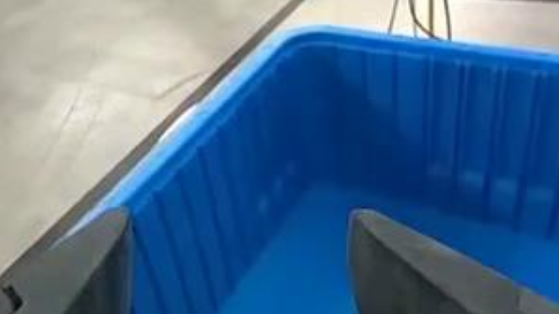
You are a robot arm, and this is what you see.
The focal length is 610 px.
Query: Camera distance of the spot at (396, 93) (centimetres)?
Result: Roughly 62.9 cm from the viewpoint.
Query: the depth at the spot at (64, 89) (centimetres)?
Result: The camera is 283.6 cm from the spot at (64, 89).
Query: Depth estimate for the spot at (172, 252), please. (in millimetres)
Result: That's 540 mm.
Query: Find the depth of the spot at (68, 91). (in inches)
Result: The spot at (68, 91) sits about 110.8 in away.
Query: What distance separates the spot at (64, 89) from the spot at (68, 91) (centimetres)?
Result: About 3.6 cm apart.
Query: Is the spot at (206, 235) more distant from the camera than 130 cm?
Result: Nope
